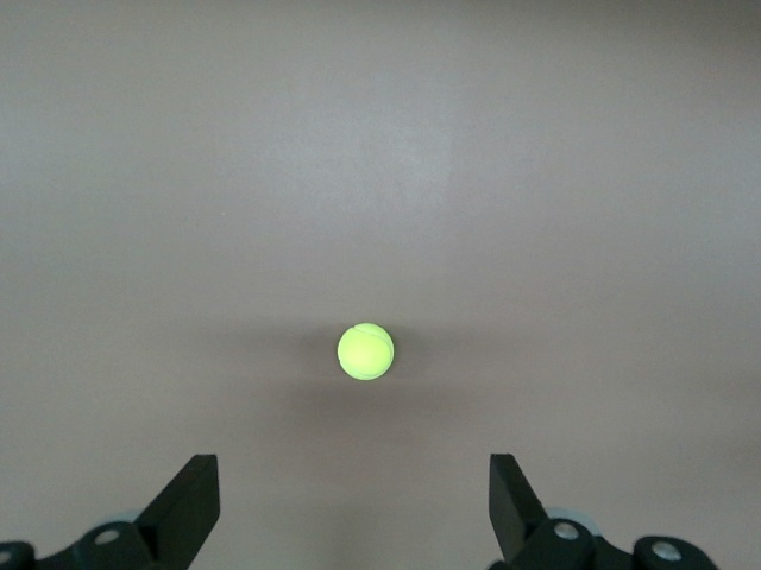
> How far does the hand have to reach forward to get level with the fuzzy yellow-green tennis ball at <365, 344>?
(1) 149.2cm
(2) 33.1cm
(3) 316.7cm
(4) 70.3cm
(2)
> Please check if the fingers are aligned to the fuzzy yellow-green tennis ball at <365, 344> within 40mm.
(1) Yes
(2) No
(1)
